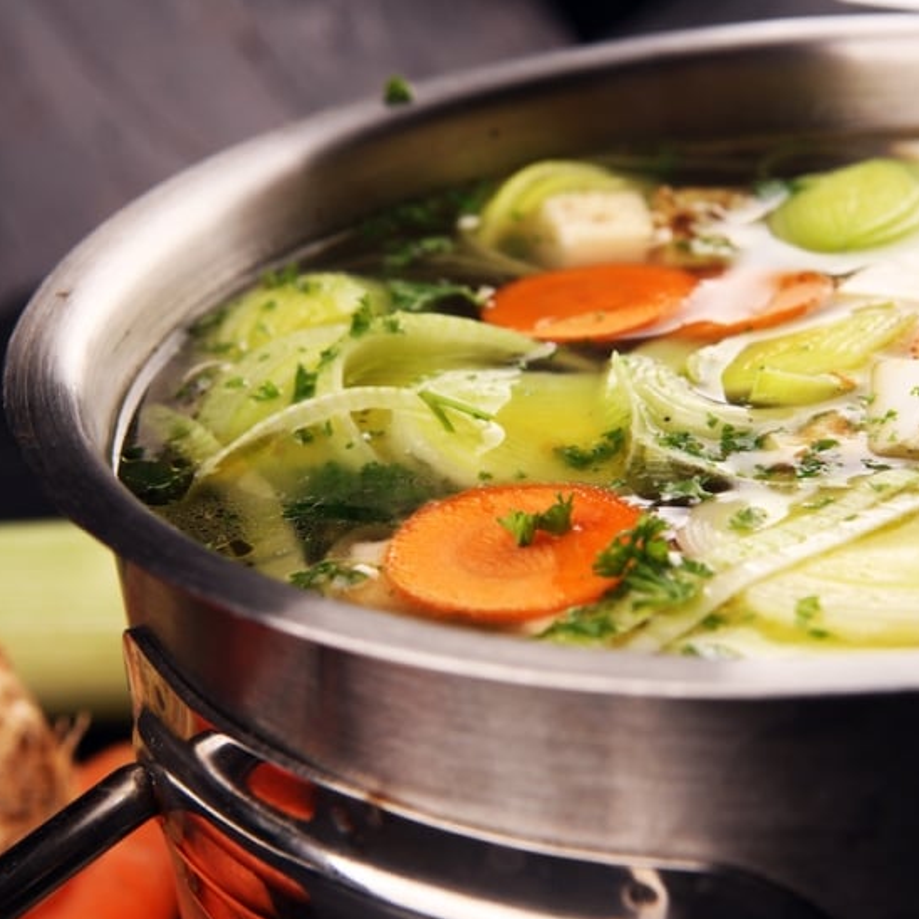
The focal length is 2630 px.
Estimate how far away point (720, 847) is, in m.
0.268
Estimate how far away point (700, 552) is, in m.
0.313
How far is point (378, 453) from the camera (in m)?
0.344
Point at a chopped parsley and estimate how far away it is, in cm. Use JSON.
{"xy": [651, 565], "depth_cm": 30.9}
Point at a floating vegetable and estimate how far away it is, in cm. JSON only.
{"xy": [914, 587], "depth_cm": 29.9}
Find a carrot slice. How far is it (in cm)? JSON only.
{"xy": [497, 560], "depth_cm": 31.6}
